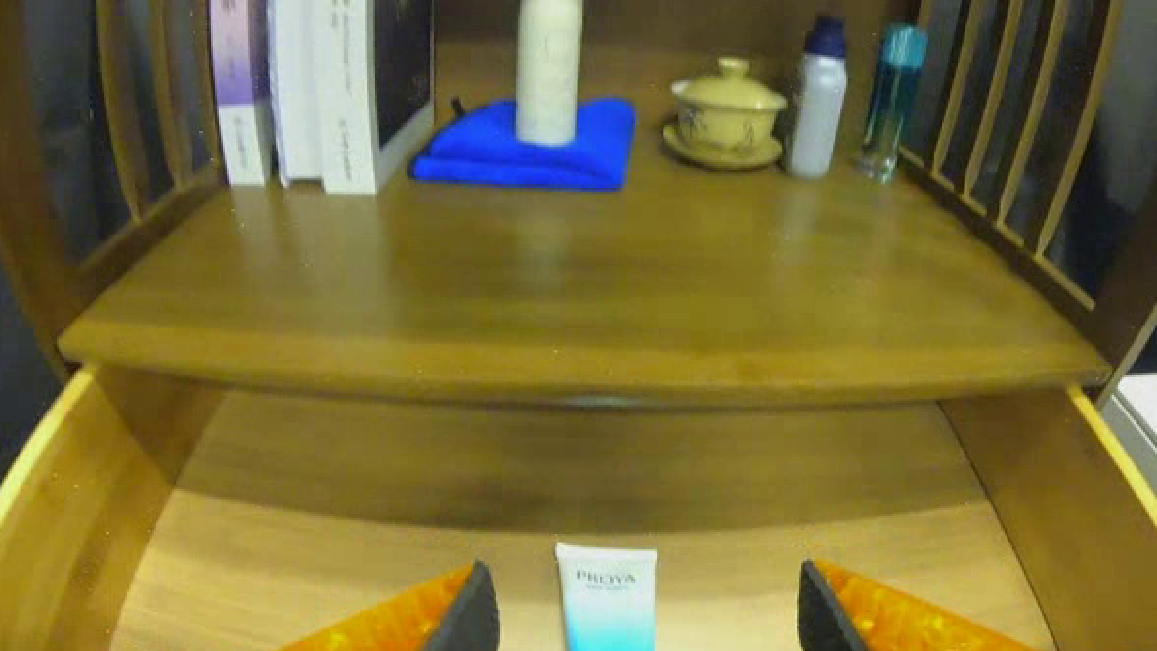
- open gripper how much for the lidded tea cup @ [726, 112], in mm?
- Approx. 72 mm
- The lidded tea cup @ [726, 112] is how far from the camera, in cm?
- Approx. 41.5 cm
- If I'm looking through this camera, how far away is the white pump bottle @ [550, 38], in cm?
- Approx. 38.7 cm
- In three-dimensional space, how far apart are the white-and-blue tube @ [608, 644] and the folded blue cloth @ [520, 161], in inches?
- Approx. 12.6 in
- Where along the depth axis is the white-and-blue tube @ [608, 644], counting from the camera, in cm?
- Approx. 23.4 cm
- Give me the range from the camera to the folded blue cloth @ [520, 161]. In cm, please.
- Approx. 39.6 cm
